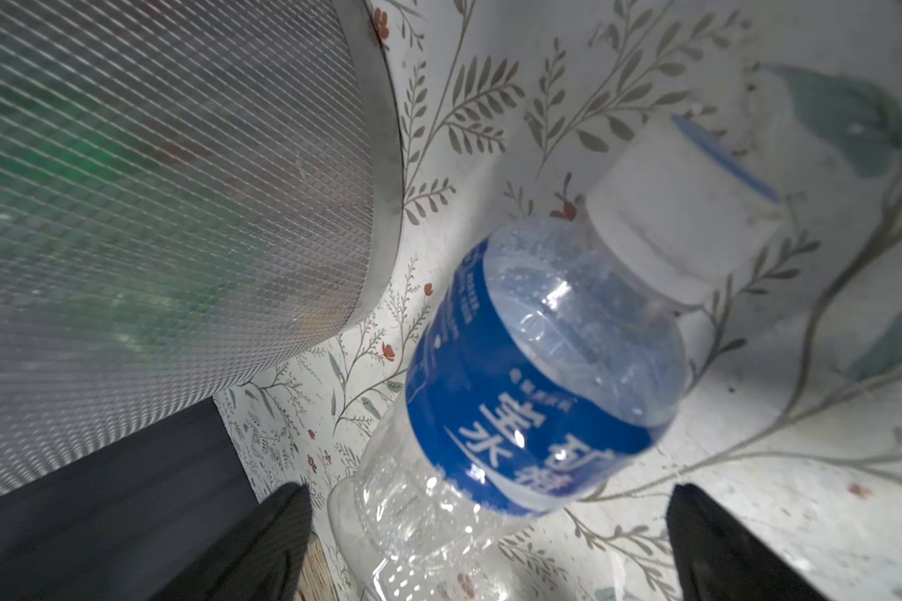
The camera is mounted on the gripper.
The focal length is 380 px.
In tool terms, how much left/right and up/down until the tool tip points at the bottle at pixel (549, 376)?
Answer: 1.2 centimeters to the right, then 4.1 centimeters up
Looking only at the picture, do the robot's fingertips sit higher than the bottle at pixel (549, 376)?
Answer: no
